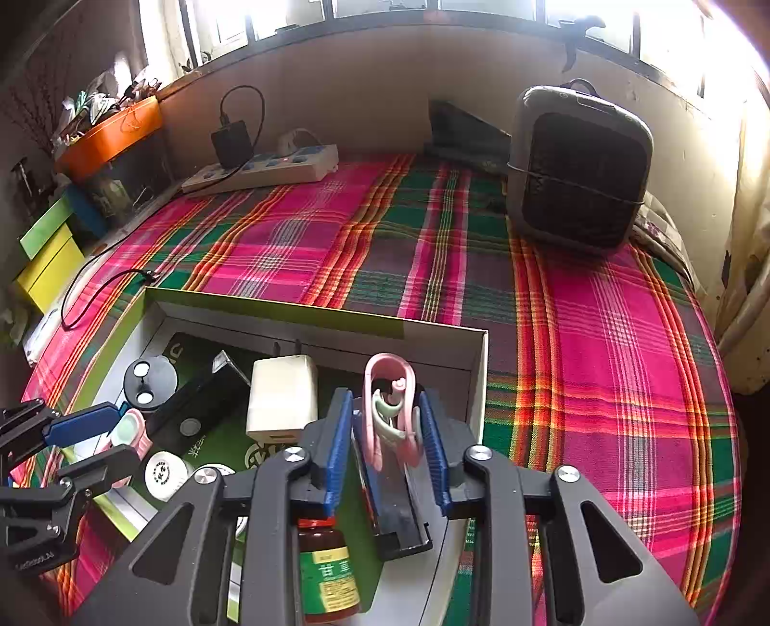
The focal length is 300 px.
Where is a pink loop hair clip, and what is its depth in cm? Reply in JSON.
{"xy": [402, 436], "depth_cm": 10.8}
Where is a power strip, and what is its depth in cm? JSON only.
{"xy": [308, 163], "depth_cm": 31.2}
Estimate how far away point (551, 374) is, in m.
0.146
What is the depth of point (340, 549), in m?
0.083
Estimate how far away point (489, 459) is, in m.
0.075
